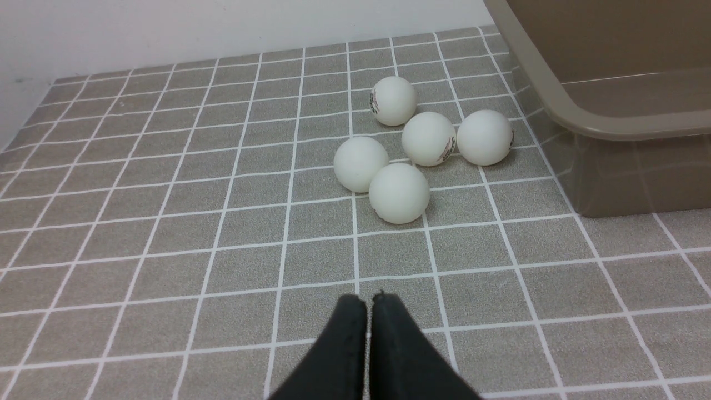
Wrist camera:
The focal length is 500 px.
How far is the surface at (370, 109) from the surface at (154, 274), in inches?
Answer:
8.3 inches.
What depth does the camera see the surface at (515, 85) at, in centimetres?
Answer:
44.7 centimetres.
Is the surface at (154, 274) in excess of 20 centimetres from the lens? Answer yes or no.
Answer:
Yes.
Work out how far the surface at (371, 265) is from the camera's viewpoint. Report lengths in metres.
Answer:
0.309 metres.
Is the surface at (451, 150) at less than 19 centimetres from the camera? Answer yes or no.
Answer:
No.
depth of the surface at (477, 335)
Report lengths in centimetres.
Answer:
26.7 centimetres.
